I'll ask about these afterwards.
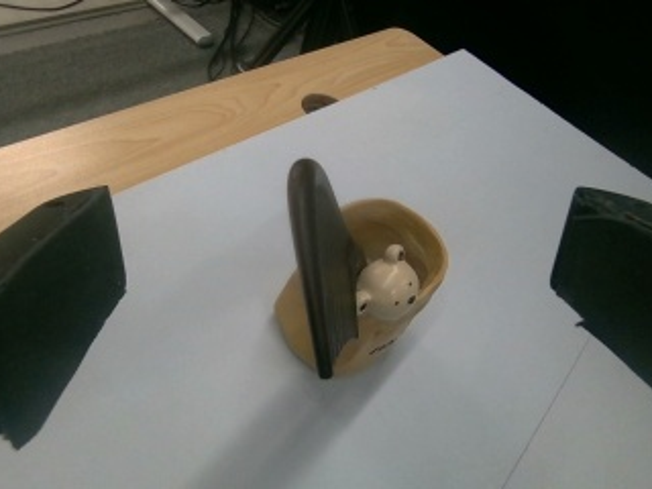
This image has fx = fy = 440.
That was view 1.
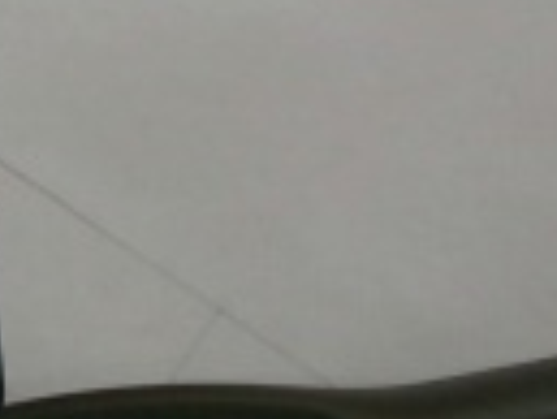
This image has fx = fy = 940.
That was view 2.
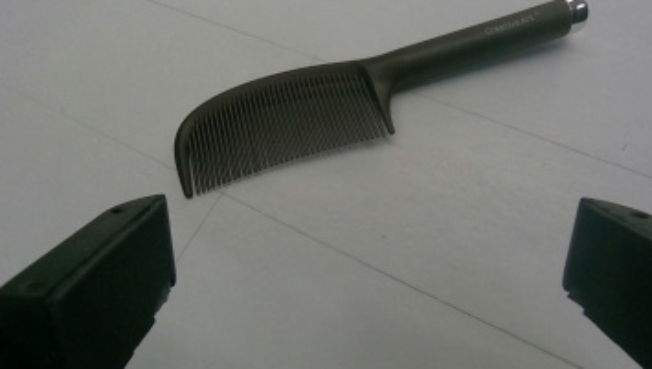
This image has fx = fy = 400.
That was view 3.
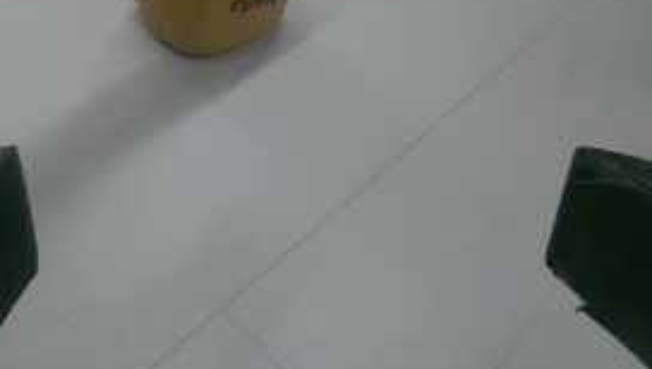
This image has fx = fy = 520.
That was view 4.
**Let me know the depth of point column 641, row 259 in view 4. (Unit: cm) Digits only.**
7.4

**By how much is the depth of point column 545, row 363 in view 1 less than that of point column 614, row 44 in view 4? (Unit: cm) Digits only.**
6.2

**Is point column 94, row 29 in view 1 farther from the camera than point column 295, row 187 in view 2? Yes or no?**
yes

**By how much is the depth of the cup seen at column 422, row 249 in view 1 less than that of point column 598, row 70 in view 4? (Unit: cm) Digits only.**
9.8

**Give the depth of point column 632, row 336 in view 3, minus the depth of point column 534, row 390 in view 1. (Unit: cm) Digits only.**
-22.6

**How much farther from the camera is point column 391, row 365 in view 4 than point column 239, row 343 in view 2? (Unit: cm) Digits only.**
3.2

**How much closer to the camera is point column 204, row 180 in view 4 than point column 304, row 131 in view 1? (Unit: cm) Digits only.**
16.6

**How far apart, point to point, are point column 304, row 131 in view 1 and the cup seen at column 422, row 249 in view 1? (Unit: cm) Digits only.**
18.9

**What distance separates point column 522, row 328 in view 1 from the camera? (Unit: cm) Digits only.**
33.0

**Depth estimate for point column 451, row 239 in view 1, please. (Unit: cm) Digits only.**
36.6

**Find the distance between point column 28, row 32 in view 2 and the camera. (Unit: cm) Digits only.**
19.5

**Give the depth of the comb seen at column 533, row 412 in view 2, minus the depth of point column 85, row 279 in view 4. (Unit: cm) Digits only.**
-4.3

